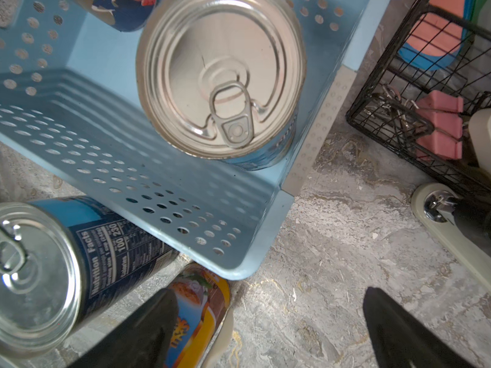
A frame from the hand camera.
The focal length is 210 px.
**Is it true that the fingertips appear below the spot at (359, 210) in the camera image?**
Yes.

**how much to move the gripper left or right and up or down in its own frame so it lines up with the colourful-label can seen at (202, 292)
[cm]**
It's 6.3 cm left and 7.5 cm down.

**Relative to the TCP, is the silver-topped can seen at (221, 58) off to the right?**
No

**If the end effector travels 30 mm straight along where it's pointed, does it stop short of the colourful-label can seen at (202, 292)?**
Yes

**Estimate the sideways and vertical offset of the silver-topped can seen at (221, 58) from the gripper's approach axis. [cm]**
Shift 2.8 cm left and 9.4 cm up.

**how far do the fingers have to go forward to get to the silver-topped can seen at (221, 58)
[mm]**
The silver-topped can seen at (221, 58): 59 mm.

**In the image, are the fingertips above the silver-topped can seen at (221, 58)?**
No.

